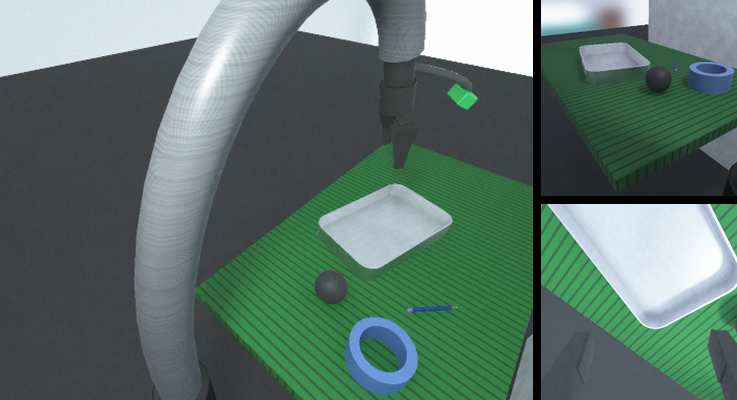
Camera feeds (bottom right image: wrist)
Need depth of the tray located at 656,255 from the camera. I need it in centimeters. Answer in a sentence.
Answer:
The tray located at 656,255 sits 34.6 centimeters from the camera.
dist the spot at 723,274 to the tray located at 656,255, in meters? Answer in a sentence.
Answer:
Measured point to point, the spot at 723,274 and the tray located at 656,255 are 0.120 meters apart.
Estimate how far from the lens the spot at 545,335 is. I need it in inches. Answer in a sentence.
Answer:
The range from the camera to the spot at 545,335 is 48.3 inches.
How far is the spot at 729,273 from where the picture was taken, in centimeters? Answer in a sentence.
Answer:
From the viewpoint of this photo, the spot at 729,273 is 34.5 centimeters away.
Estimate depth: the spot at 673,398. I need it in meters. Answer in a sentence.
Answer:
Seen from the camera, the spot at 673,398 lies at a depth of 1.341 meters.
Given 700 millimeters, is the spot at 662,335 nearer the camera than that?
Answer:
yes
